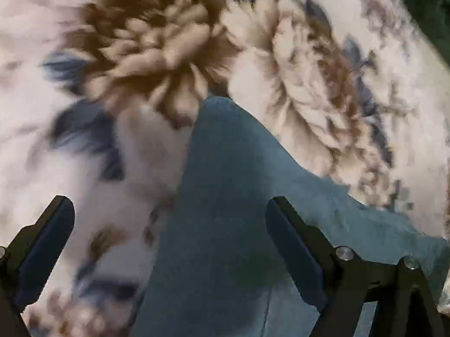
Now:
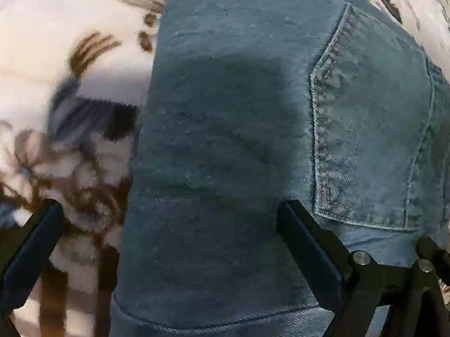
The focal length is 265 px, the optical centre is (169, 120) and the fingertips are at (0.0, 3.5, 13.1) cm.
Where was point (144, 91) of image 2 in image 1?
[147, 273]
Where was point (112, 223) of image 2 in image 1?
out of view
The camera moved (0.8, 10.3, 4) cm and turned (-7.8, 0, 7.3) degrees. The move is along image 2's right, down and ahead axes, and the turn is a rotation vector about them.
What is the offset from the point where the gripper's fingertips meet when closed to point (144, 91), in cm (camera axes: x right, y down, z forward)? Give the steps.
In image 1: (147, 273)
Lens distortion: too large to triangulate
Depth by eye ~ 13.7 cm
Right of the camera = (x - centre x) * depth / focal length = (144 - 169) * 13.7 / 265 = -1.3 cm
Down from the camera = (y - centre y) * depth / focal length = (91 - 120) * 13.7 / 265 = -1.5 cm
From the fingertips = (right, down, depth) - fingertips = (-1.3, -1.5, 13.7) - (0.0, 3.5, 13.1) = (-1.3, -5.0, 0.6) cm
Is that point where the fingertips would close? no
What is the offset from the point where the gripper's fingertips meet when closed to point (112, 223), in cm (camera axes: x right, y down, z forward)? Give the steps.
In image 1: out of view, so can't triangulate
Depth by eye ~ 12.1 cm
Right of the camera ~ -2.8 cm
Down from the camera ~ 5.0 cm
From the fingertips = (right, down, depth) - fingertips = (-2.8, 5.0, 12.1) - (0.0, 3.5, 13.1) = (-2.8, 1.5, -1.0) cm
Is that point where the fingertips would close? maybe
